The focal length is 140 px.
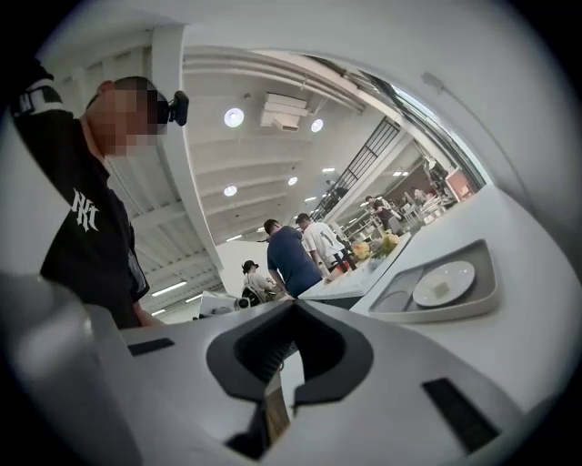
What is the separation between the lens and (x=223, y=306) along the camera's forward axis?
0.199m

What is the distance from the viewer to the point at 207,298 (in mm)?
190
